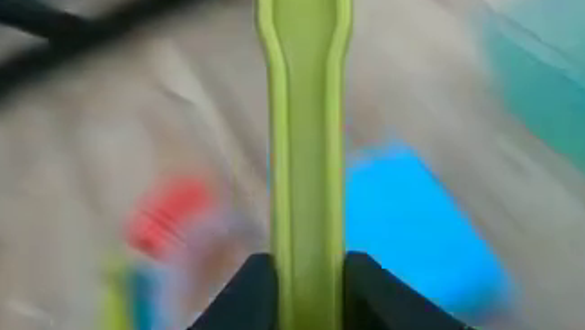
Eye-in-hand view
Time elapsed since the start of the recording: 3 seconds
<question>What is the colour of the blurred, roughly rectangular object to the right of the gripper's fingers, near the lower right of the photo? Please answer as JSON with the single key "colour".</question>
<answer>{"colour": "blue"}</answer>
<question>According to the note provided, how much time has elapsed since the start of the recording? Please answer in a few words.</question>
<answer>3 seconds</answer>
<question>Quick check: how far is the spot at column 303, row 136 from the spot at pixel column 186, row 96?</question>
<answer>roughly 39.8 centimeters</answer>
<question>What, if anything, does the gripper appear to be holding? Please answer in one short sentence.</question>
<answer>The gripper appears to be holding a long, ridged green item that resembles a handle.</answer>
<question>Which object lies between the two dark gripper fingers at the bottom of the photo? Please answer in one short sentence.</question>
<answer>A long green object lies between the two dark gripper fingers.</answer>
